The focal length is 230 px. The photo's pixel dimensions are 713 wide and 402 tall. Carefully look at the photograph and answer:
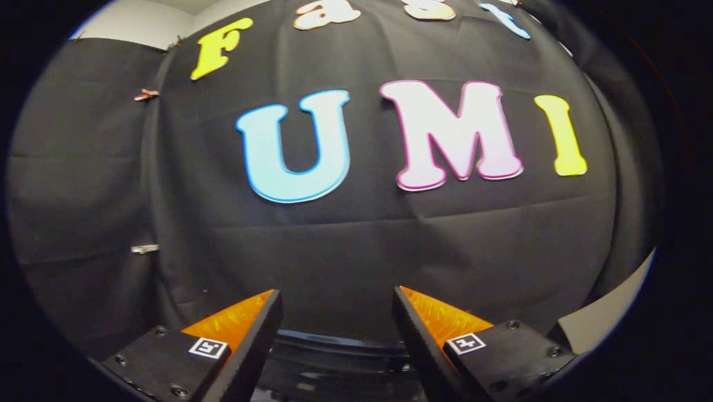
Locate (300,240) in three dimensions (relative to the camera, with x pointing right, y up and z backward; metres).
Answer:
(-0.143, -0.117, -0.560)

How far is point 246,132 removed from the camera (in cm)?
56.4

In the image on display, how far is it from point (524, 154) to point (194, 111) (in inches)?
41.36

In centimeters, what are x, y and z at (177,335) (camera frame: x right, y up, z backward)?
(-7.6, -6.8, -5.6)

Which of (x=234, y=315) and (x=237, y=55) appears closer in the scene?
(x=234, y=315)

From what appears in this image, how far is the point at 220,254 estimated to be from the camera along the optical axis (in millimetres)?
593

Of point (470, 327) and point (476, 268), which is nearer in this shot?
point (470, 327)

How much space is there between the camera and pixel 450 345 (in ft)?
0.222

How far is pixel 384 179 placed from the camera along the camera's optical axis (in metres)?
0.527

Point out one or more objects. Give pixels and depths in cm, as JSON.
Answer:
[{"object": "black cloth wall", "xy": [373, 246], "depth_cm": 53.8}]

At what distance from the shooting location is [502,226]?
1.608ft

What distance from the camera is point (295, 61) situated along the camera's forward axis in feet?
1.761

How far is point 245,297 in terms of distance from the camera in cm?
59.2

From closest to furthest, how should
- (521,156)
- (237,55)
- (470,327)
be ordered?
(470,327)
(521,156)
(237,55)

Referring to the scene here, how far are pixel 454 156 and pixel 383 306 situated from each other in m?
0.474

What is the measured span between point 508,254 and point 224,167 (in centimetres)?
84.4

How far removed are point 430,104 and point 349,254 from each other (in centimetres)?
47.5

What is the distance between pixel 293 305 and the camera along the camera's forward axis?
1.878 feet
